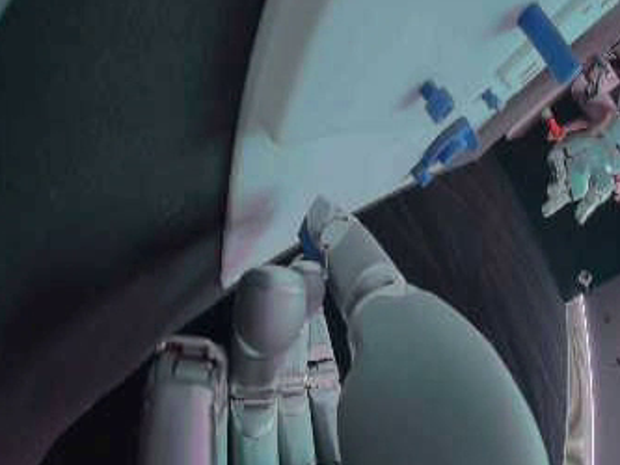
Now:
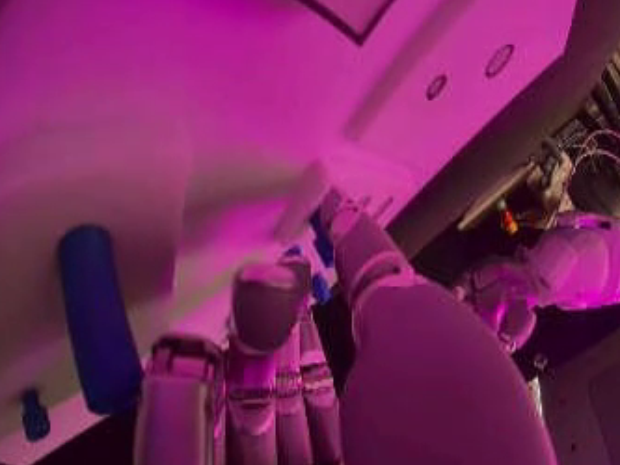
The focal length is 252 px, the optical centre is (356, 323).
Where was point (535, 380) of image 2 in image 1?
[579, 297]
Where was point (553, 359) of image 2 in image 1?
[597, 277]
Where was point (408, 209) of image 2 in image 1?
[522, 88]
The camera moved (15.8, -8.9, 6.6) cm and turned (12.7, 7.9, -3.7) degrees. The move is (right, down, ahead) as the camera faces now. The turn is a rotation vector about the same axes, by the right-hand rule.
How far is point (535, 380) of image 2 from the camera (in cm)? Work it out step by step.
In image 1: (579, 297)
Lens distortion: too large to triangulate
Depth ≈ 239.1 cm
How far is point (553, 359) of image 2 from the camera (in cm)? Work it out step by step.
In image 1: (597, 277)
Lens distortion: too large to triangulate
Depth ≈ 220.5 cm
